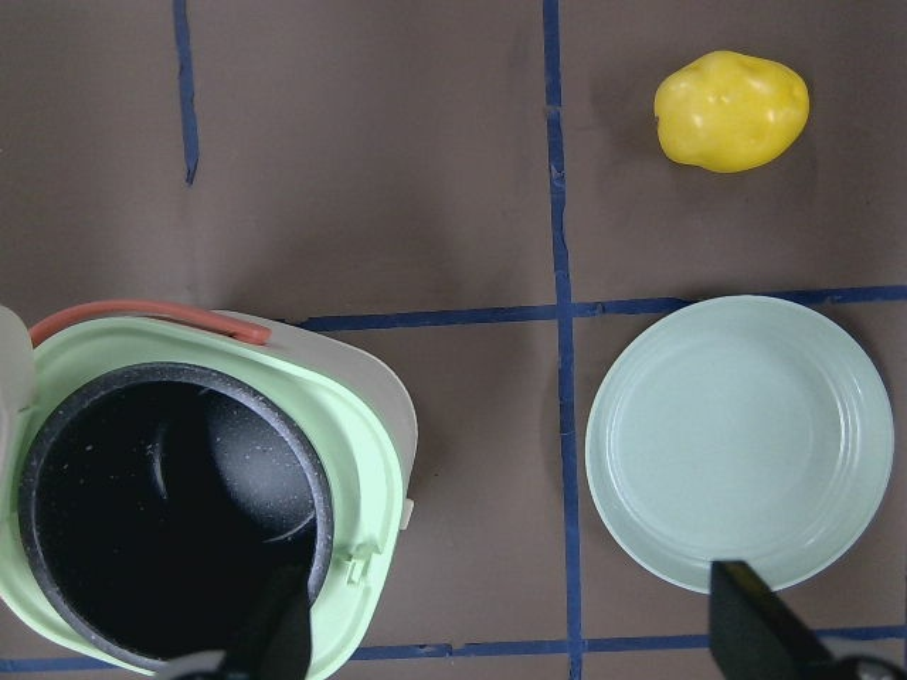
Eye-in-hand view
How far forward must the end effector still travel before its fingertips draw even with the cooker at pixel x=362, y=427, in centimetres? 12.6 centimetres
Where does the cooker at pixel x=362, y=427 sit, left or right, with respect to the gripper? Left
